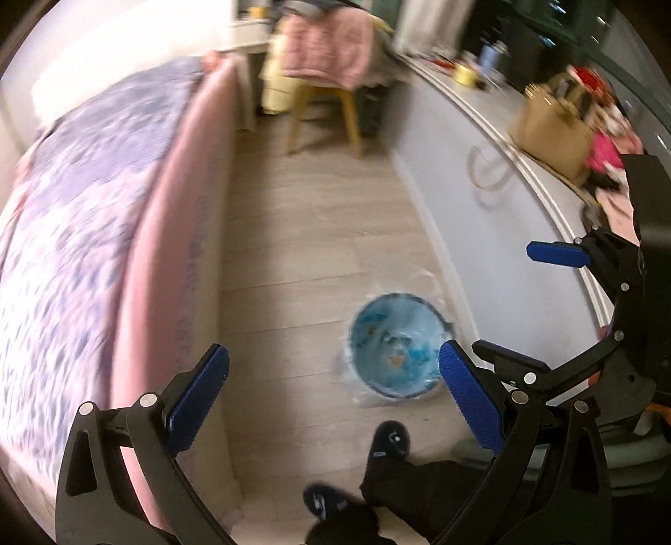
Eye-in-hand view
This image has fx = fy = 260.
Operator: Can you see the wood floor? Write 1 for yes and 0 for no.
Robot: 1
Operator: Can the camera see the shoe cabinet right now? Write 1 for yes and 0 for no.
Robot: 0
Operator: Where in the image can you see the blue bin? If something is missing from the image, reply NOT_FOUND.
Robot: (396,344)
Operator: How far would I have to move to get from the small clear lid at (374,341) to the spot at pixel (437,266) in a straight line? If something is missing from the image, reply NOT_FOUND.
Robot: NOT_FOUND
